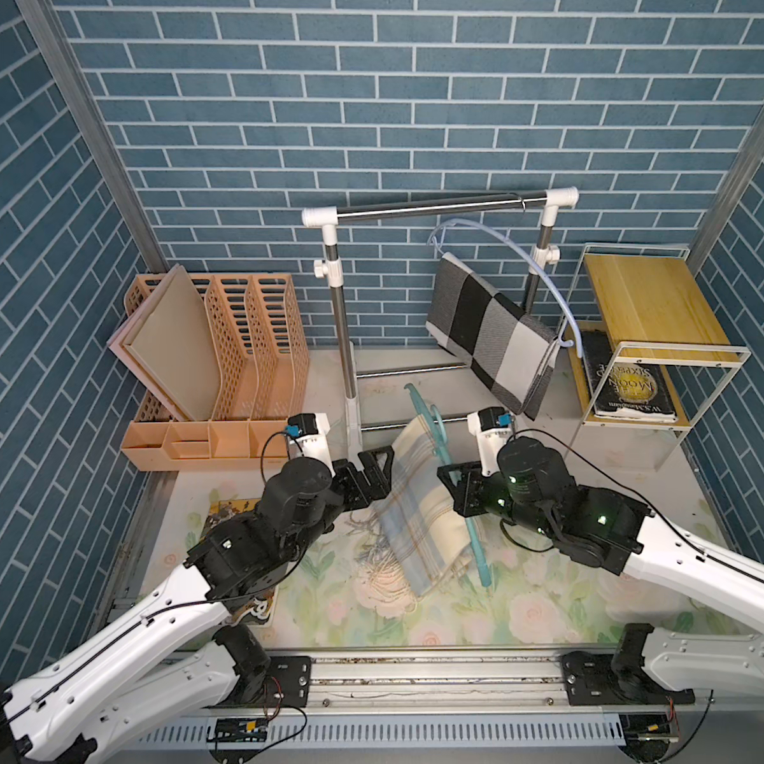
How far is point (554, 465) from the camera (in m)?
0.514
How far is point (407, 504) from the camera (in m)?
0.857
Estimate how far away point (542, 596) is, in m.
0.847
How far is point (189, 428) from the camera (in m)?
0.977
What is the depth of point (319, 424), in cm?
63.3
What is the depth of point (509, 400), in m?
0.970
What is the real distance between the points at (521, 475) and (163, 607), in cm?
38.8
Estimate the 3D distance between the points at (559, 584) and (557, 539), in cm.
39.7
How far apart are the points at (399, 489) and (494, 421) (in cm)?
32.2
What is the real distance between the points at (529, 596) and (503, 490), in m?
0.358
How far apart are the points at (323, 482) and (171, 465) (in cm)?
61.5
